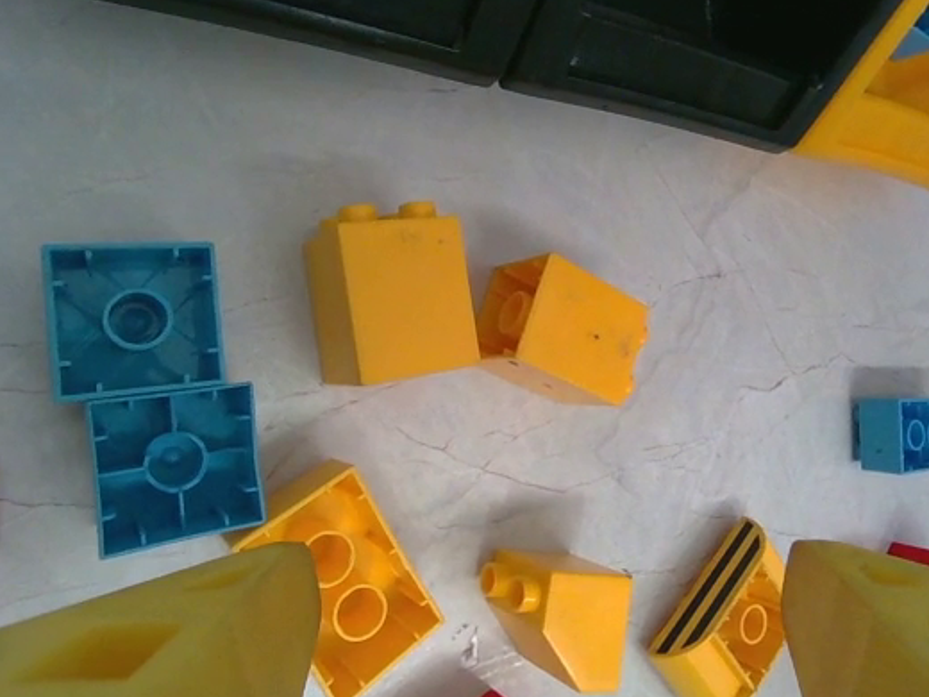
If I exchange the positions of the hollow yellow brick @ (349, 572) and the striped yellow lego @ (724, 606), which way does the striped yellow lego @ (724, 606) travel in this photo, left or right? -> left
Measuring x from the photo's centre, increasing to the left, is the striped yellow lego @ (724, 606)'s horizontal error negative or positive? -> negative
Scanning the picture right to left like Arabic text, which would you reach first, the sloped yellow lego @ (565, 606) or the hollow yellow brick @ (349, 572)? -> the sloped yellow lego
